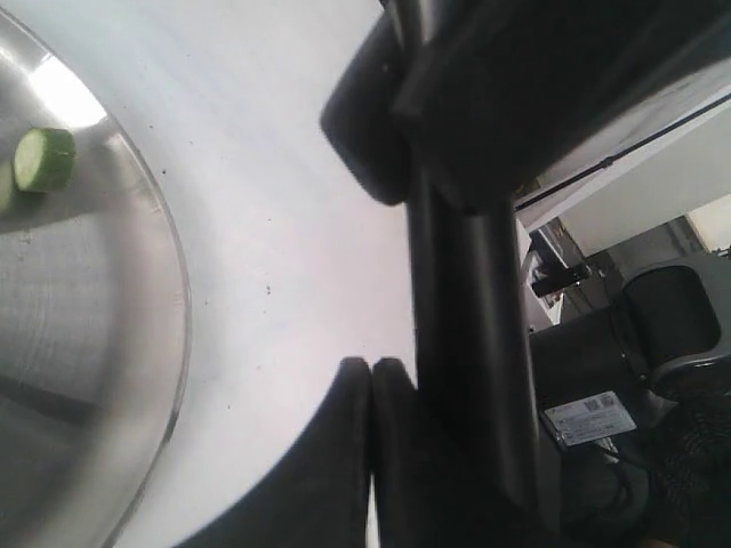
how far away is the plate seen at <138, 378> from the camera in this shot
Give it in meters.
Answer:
The camera is 0.217 meters from the plate seen at <138, 378>.
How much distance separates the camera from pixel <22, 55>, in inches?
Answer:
9.6 inches from the camera.
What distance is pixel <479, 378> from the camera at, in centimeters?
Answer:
Roughly 9.1 centimeters.
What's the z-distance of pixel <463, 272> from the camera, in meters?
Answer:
I'd estimate 0.090 meters.
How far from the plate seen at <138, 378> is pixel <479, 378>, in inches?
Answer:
My estimate is 6.6 inches.
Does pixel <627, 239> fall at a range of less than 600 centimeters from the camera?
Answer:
yes
